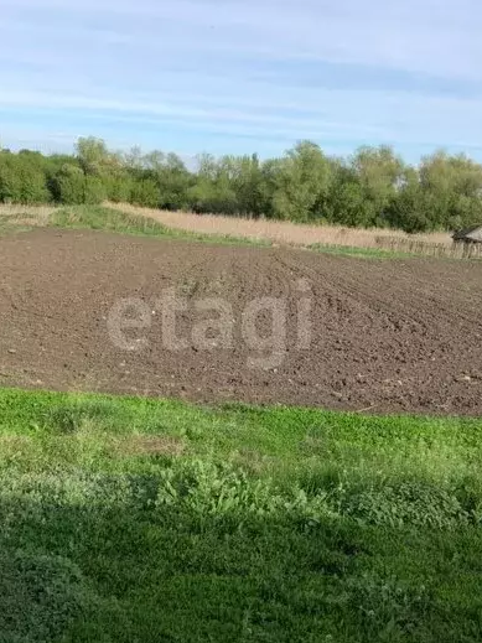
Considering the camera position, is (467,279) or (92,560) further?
(467,279)

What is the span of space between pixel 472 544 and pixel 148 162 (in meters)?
70.2

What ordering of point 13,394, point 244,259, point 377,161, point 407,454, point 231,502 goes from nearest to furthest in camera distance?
point 231,502 → point 407,454 → point 13,394 → point 244,259 → point 377,161

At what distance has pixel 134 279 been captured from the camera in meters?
17.4

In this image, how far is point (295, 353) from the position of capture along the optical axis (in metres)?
10.7

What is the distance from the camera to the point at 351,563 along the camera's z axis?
12.8 ft

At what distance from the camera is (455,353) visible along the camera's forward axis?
37.2ft

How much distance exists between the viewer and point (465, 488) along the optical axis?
496 cm

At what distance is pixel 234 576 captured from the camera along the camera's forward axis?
3.67 m

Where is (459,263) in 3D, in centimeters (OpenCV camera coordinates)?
(882, -237, 3151)

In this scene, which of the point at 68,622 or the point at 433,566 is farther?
the point at 433,566

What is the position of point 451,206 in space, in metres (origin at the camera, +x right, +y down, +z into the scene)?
(15.20, -8.34, 56.16)

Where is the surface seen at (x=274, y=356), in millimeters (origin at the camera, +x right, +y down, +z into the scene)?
(447, 464, 10368)

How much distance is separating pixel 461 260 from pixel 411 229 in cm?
2521

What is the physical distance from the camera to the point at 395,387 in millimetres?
9055

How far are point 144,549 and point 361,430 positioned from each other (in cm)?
339

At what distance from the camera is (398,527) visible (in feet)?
14.5

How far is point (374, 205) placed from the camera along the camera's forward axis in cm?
5865

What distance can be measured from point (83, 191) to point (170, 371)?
52311 mm

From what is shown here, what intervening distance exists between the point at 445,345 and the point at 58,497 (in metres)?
8.63

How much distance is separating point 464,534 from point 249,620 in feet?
5.42

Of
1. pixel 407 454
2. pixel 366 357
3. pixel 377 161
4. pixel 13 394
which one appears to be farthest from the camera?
pixel 377 161

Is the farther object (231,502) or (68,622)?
(231,502)
